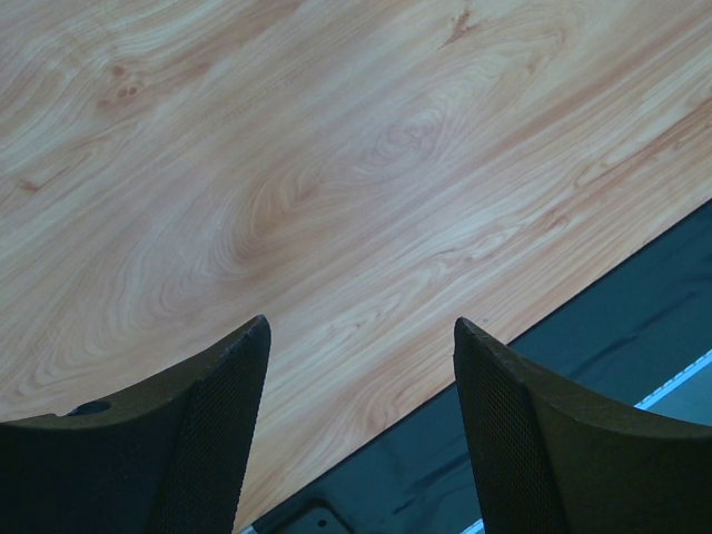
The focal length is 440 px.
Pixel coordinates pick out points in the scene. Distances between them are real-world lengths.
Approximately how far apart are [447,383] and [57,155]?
0.923 ft

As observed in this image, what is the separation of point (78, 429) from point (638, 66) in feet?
1.178

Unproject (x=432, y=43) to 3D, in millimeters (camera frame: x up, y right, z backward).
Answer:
(135, 41, -257)

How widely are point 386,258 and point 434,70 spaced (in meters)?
0.119

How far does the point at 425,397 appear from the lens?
31.6 centimetres

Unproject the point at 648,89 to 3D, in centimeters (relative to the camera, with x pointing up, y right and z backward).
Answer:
(12.4, 19.6, -29.5)

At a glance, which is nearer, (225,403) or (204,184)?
(225,403)

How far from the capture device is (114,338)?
0.258m

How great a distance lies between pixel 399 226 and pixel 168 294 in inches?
5.83

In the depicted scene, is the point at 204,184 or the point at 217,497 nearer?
the point at 217,497

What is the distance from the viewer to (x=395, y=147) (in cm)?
26.7

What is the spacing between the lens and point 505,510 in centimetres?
9.4

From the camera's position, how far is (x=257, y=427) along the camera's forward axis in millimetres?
293

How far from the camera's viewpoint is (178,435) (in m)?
0.076

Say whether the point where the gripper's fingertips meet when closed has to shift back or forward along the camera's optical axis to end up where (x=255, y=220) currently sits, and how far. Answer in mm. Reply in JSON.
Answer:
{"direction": "forward", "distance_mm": 111}

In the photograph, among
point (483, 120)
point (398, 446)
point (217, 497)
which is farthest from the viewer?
point (398, 446)

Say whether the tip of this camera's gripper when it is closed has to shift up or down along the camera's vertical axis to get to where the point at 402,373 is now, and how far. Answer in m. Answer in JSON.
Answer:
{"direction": "down", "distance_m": 0.052}

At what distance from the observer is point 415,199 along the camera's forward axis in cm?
27.8

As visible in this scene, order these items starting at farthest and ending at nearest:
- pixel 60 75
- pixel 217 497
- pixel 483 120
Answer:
pixel 483 120
pixel 60 75
pixel 217 497

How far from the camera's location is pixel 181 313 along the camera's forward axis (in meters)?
0.263

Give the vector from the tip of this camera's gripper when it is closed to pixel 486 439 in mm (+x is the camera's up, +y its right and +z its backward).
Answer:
(-22, 32, 40)

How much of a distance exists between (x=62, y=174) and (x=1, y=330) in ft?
0.320

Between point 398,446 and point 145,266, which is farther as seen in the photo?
point 398,446

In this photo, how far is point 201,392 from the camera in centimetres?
8.7

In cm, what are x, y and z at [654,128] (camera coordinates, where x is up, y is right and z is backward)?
(10.0, 20.6, -30.3)

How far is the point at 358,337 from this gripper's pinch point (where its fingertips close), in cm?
14.6

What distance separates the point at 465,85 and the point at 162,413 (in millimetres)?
258
